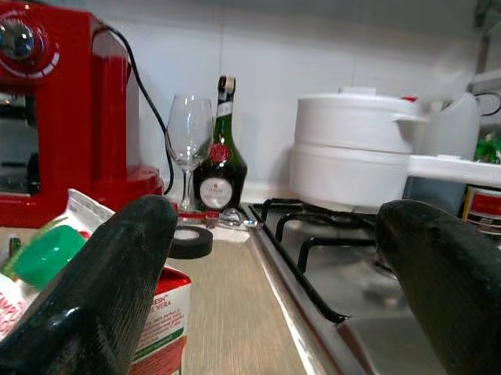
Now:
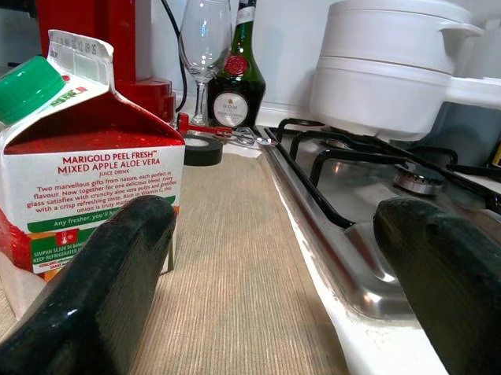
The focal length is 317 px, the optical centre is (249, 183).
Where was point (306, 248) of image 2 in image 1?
[302, 349]
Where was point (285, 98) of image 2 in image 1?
[265, 173]
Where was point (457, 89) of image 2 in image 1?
[417, 165]
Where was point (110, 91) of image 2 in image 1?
hidden
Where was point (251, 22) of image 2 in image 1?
[230, 114]
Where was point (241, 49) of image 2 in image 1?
[222, 140]
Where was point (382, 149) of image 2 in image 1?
[359, 225]
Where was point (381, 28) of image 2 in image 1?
[345, 121]
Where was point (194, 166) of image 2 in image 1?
[187, 259]
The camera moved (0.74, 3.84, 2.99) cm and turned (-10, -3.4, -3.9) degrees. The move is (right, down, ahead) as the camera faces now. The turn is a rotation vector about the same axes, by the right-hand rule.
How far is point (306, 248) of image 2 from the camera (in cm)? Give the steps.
Same point in image 1: (302, 349)
Lens distortion: small
Corrected for the turn = (302, 349) rotated by (10, 3.4, 3.9) degrees = (308, 289)
Disparity in y = 289 - 248 = 41 px
Pixels from centre = 289 - 183 = 106 px
Depth = (focal length * move down - pixels from centre * move ahead) / disparity = (317 * 3.84 - 106 * 2.99) / 41 = (1217.28 - 316.94) / 41 = 900.34 / 41 = 22.0 cm
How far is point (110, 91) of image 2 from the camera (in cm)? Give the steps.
Same point in image 1: hidden, so can't triangulate
Estimated depth ≈ 11.7 cm
